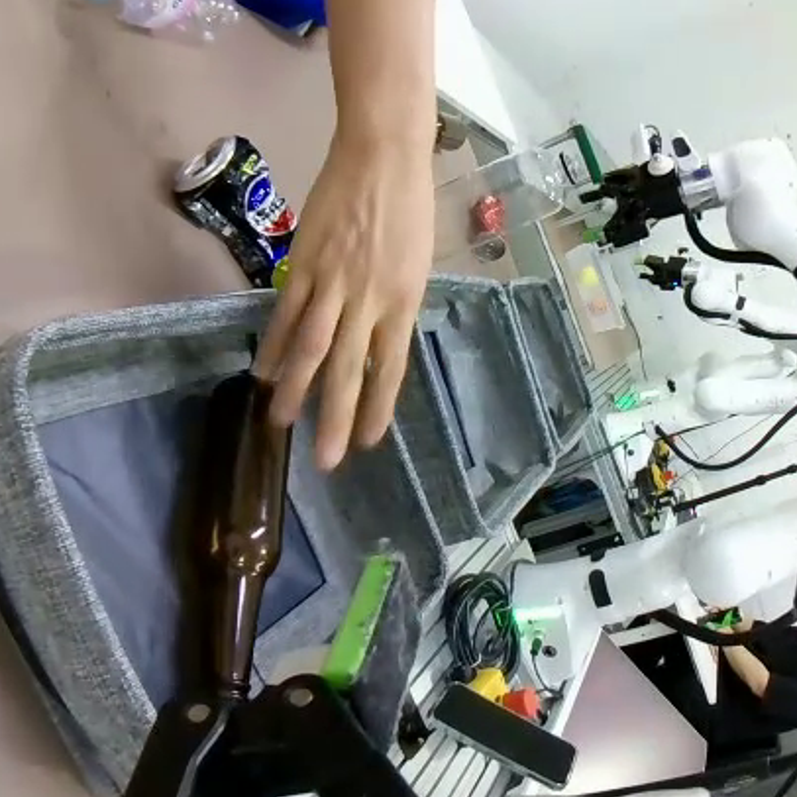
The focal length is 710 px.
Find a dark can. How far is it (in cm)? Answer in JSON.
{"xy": [224, 191], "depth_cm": 47.8}
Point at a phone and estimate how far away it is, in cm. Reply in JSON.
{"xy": [478, 721], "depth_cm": 70.3}
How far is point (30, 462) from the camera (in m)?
0.222
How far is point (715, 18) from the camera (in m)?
3.445
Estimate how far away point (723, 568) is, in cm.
91.3
